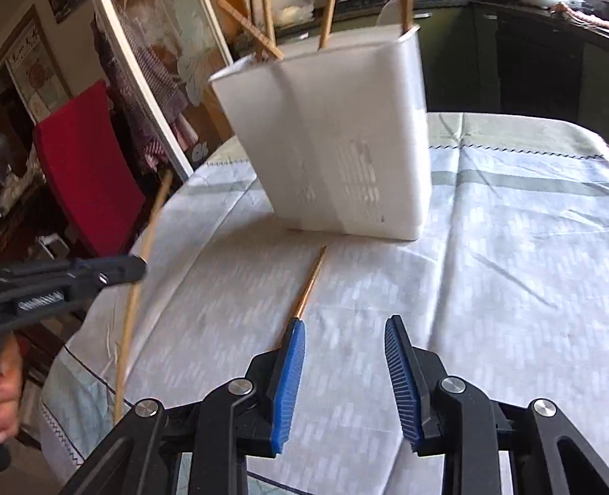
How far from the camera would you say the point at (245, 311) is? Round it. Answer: 25 cm
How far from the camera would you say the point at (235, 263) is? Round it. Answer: 29 cm
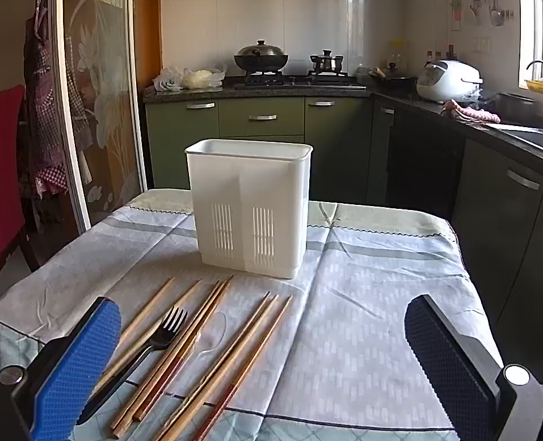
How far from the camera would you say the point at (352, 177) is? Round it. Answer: 203 cm
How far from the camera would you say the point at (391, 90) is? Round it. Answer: 183 cm
